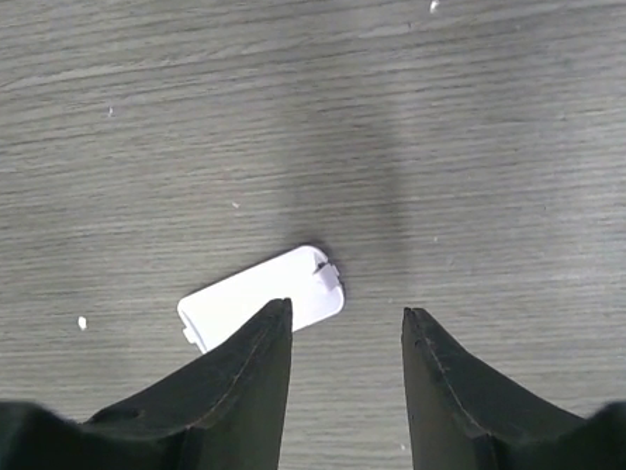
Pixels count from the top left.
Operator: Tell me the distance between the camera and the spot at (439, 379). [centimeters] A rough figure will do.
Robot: 9
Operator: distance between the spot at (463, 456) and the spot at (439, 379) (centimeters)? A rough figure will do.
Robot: 3
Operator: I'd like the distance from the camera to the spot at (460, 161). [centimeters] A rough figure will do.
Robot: 18
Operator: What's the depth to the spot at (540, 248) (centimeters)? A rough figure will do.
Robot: 18
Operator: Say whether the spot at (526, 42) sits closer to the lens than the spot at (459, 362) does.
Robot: no
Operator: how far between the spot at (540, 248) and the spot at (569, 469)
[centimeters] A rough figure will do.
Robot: 15
